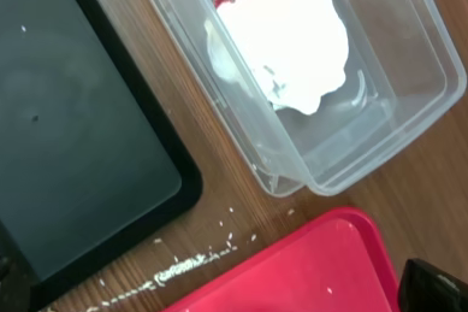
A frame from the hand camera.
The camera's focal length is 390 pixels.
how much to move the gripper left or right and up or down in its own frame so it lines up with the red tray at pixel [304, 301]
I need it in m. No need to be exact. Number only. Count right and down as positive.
[0.10, 0.26]
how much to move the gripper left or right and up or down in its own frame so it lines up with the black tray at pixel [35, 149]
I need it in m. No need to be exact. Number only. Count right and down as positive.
[-0.15, 0.08]
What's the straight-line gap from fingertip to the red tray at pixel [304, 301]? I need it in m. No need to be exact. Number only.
0.35
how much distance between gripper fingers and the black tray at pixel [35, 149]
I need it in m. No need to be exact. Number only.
0.28
